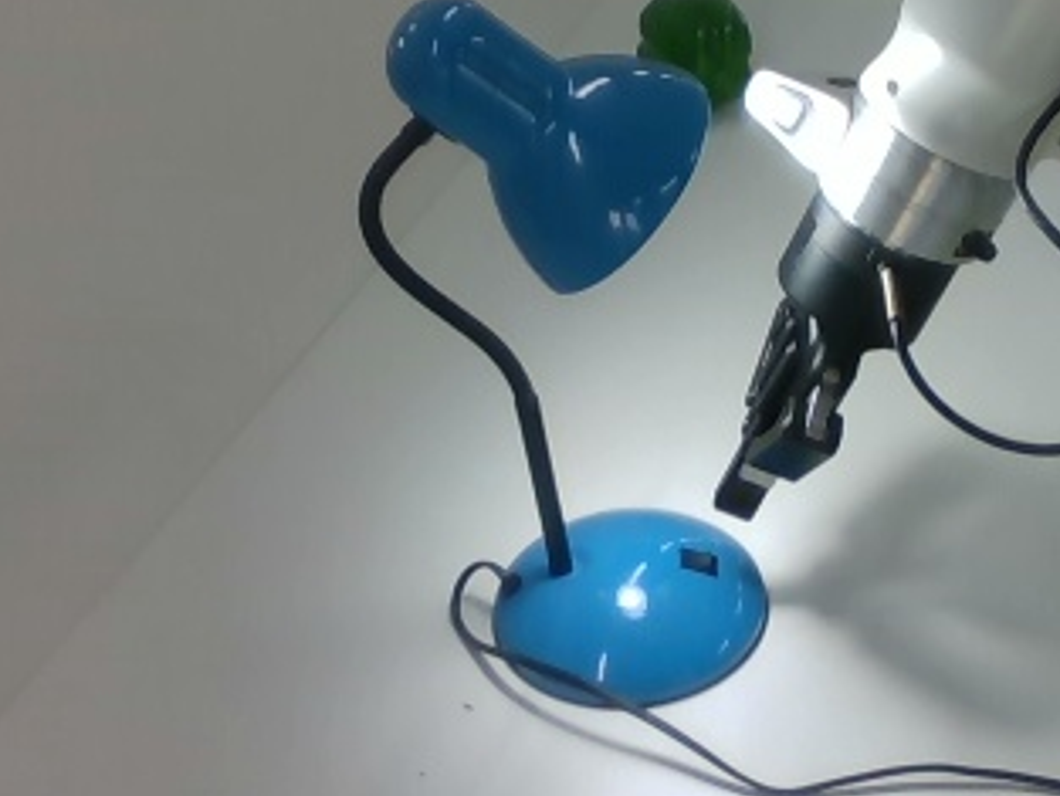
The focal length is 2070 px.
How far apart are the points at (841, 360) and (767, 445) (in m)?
0.05
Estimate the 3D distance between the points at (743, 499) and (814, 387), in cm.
9.0
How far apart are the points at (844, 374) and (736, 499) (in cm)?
10.2
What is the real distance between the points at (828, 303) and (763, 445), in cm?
7.7
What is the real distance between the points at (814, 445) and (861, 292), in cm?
7.2
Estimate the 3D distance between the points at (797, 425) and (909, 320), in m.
0.07
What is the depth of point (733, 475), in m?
1.01
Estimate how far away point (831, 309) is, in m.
0.93
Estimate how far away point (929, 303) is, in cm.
93.6
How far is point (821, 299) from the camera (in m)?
0.93
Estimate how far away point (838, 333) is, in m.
0.93
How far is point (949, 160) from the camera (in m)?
0.88
